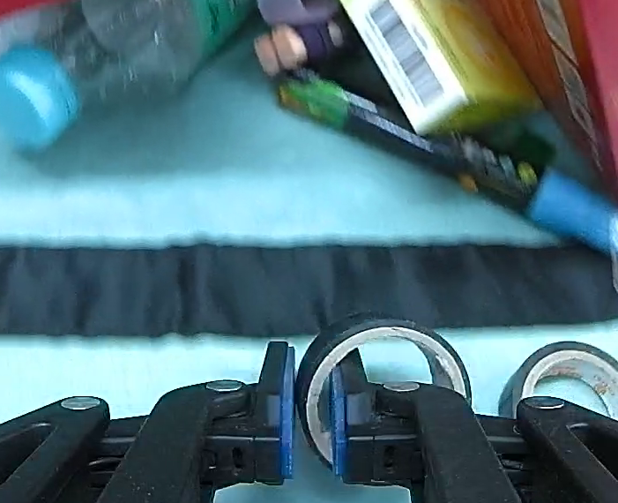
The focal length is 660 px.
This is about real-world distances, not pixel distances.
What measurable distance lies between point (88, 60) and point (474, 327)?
0.141 meters

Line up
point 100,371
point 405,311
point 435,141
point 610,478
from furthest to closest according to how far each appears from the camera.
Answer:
1. point 435,141
2. point 405,311
3. point 100,371
4. point 610,478

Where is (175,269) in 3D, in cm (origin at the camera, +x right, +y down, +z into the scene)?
(-3.8, 0.5, 18.7)

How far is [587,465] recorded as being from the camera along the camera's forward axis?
75mm

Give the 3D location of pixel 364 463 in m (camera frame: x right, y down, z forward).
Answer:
(0.009, 0.034, 0.100)

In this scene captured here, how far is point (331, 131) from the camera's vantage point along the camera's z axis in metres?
0.225

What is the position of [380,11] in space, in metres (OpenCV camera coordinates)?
(0.022, -0.074, 0.194)

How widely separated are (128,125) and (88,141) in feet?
0.049

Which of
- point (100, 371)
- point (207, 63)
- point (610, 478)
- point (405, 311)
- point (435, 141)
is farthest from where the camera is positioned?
point (207, 63)

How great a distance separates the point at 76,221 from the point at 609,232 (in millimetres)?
169

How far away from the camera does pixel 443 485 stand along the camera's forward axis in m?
0.074

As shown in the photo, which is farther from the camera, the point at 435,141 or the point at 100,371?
the point at 435,141

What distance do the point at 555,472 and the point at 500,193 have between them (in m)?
0.143

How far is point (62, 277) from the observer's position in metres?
0.181

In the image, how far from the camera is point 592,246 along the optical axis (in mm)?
204

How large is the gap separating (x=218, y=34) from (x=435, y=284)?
115mm

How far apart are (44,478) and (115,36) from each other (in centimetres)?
15.3

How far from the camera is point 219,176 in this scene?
20.9cm

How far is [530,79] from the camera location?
0.225m

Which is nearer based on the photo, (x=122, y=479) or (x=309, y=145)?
(x=122, y=479)

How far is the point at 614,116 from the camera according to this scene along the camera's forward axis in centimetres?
16.5

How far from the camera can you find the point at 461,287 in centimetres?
19.3

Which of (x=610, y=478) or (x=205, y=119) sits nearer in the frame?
(x=610, y=478)
